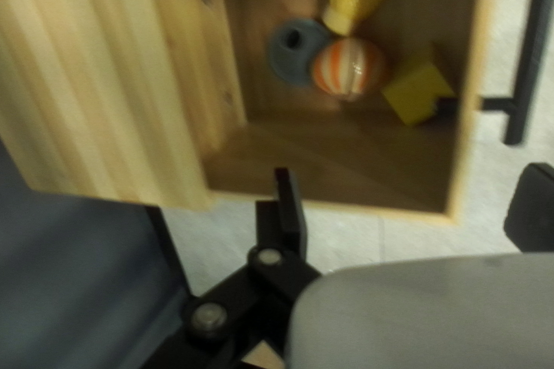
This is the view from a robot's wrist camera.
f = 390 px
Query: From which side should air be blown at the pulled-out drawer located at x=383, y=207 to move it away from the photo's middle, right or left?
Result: left
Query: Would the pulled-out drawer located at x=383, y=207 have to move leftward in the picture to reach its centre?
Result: yes
